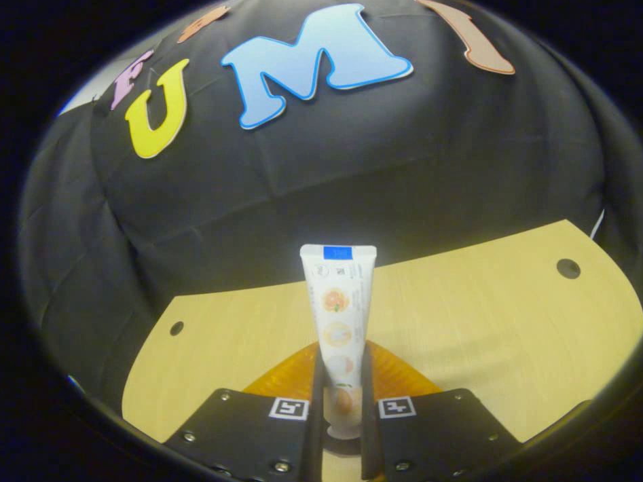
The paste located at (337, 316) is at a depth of 11.1 cm.
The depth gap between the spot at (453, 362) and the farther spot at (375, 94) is 11.2 cm.
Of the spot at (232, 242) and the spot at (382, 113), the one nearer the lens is the spot at (382, 113).
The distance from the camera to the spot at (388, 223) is 40.3 cm.
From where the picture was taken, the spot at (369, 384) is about 8.5 cm away.
